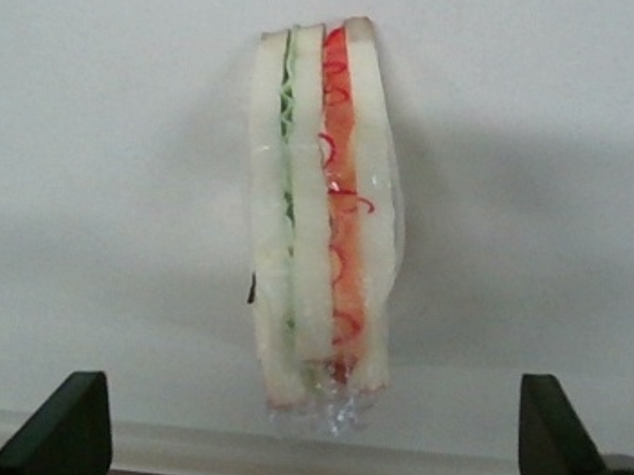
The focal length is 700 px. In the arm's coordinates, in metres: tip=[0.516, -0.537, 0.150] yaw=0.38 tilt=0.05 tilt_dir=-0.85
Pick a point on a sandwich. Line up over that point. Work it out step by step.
Sandwich: pixel (321, 215)
Spot straight below the gripper: (331, 268)
Offset right in the picture: about -0.004 m
Offset up in the picture: about 0.018 m
Picture right, in the arm's axes = (cos(yaw), sin(yaw)) = (cos(0.38), sin(0.38)) = (0.929, 0.371)
Picture up, in the arm's axes = (-sin(yaw), cos(yaw)) = (-0.371, 0.929)
Move = offset right * picture right + offset up * picture up = -0.004 * (0.929, 0.371) + 0.018 * (-0.371, 0.929) = (-0.010, 0.015) m
Target = tip + move = (0.516, -0.537) + (-0.010, 0.015) = (0.506, -0.522) m
Distance to move = sqrt((-0.010)^2 + 0.015^2) = 0.018 m
Already lined up (within 0.02 m)? 0.018 < 0.02, so yes
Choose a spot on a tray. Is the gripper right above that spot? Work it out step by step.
Tray: pixel (602, 132)
Spot straight below the gripper: (331, 268)
Offset right in the picture: about 0.114 m
Offset up in the picture: about 0.033 m
Picture right, in the arm's axes = (cos(yaw), sin(yaw)) = (cos(0.38), sin(0.38)) = (0.929, 0.371)
Picture up, in the arm's axes = (-sin(yaw), cos(yaw)) = (-0.371, 0.929)
Move = offset right * picture right + offset up * picture up = 0.114 * (0.929, 0.371) + 0.033 * (-0.371, 0.929) = (0.094, 0.073) m
Target = tip + move = (0.516, -0.537) + (0.094, 0.073) = (0.610, -0.464) m
Distance to move = sqrt(0.094^2 + 0.073^2) = 0.119 m
Lined up (within 0.02 m)? 0.119 >= 0.02, so no
